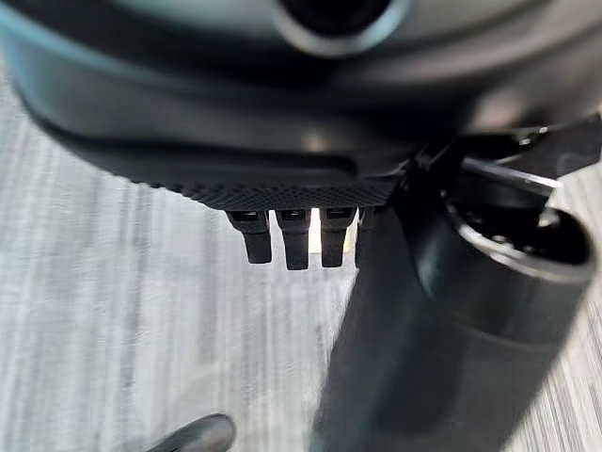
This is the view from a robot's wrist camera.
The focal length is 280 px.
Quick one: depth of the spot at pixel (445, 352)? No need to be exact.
About 7 cm.
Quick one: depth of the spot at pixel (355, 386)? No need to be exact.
About 9 cm.
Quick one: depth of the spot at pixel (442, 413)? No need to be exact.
About 7 cm.
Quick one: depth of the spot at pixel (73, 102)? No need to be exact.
About 5 cm.
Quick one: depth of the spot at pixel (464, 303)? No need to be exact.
About 6 cm.
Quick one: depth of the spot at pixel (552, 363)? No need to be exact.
About 7 cm.
